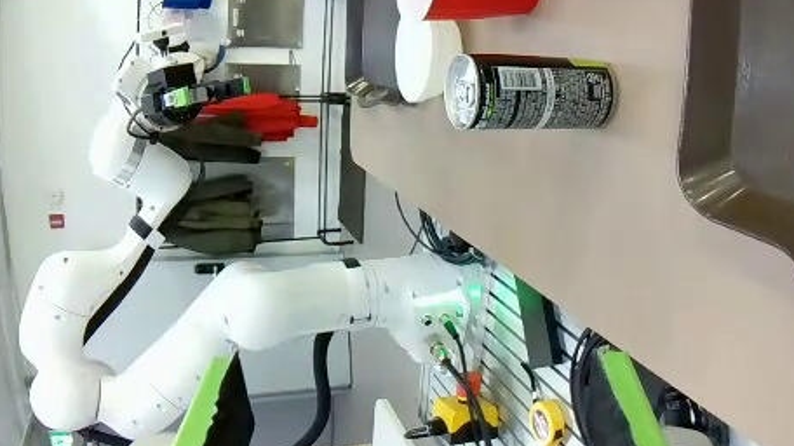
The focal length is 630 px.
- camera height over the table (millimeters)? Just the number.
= 297
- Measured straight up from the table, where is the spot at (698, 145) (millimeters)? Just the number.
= 20
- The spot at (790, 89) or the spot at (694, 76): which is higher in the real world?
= spot at (694, 76)
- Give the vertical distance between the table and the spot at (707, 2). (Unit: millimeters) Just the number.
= 22
